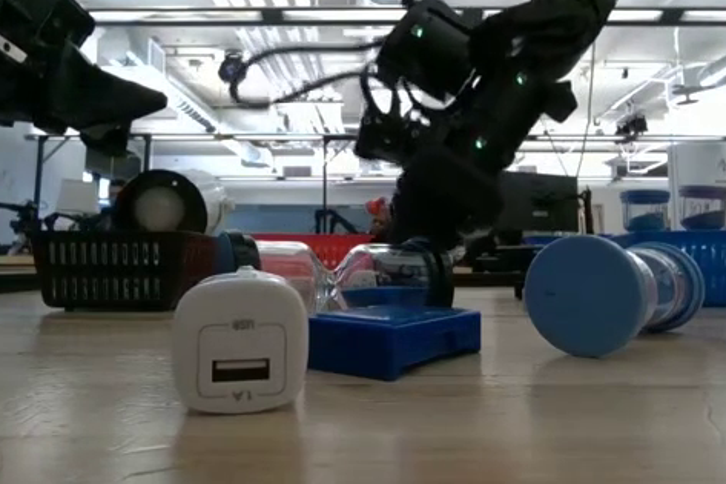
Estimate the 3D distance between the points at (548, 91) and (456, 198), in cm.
14.4
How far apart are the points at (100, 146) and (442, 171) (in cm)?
33.6
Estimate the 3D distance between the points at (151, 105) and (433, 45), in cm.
22.6
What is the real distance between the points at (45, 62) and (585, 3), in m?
0.398
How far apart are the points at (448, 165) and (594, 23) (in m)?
0.178
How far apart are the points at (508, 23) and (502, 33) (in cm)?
0.8
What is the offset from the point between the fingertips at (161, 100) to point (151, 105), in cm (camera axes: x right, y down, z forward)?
-0.5, 0.5, -0.7
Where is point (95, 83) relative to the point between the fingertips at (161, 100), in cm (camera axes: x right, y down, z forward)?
-4.5, -1.0, -1.3
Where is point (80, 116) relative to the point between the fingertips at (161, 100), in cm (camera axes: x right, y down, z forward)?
-5.4, 1.6, -1.9
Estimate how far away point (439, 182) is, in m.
0.295
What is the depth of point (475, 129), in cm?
36.6
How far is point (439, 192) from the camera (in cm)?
29.4
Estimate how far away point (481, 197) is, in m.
0.294
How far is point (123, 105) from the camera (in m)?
0.390
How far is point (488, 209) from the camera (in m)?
0.293
